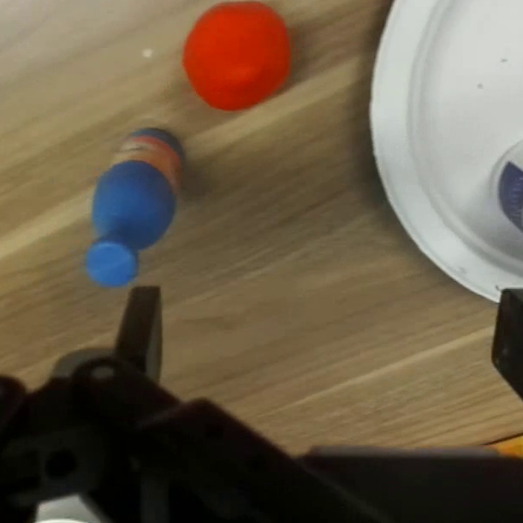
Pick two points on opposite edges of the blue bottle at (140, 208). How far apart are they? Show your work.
True size ≈ 3.1 cm
Edge pixels: (92, 200), (172, 214)
Size in the image = √((172 − 92)² + (214 − 200)²) = 81 px
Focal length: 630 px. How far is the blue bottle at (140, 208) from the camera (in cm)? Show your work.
Depth = focal length × true size ÷ size in the image = 630 × 3.1 ÷ 81 = 24.1 cm
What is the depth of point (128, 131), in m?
0.300
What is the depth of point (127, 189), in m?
0.233
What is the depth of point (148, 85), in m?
0.291
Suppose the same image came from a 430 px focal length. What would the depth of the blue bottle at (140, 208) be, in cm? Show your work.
Depth = focal length × true size ÷ size in the image = 430 × 3.1 ÷ 81 = 16.5 cm
